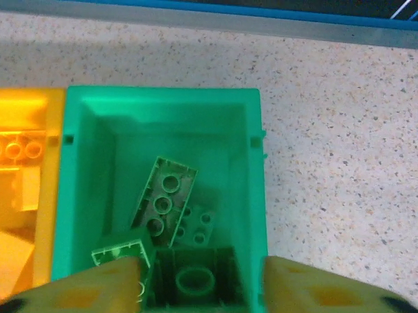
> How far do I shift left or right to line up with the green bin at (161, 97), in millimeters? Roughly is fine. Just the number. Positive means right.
-24
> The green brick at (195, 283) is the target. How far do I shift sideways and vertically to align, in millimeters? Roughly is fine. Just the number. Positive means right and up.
-2, -3
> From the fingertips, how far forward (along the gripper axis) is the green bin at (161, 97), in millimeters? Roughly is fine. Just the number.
101
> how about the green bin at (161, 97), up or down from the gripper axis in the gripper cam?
up
